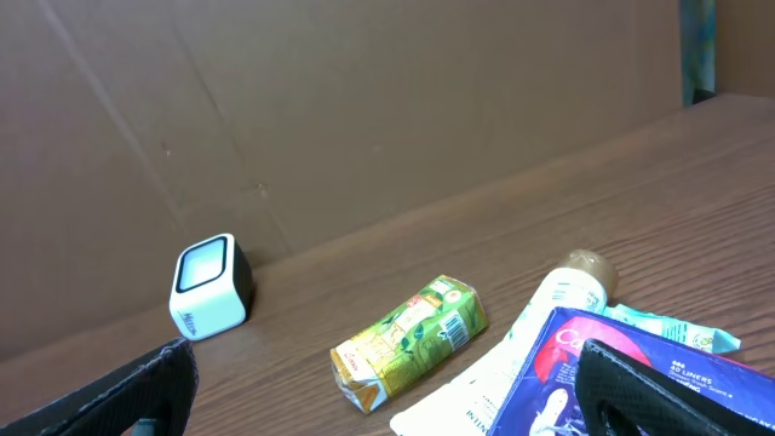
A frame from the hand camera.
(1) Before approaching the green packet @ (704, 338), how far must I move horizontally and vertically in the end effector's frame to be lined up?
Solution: The gripper should go 19.5 cm to the right and 9.5 cm down.
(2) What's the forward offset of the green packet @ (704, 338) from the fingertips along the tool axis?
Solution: Approximately 11.5 cm.
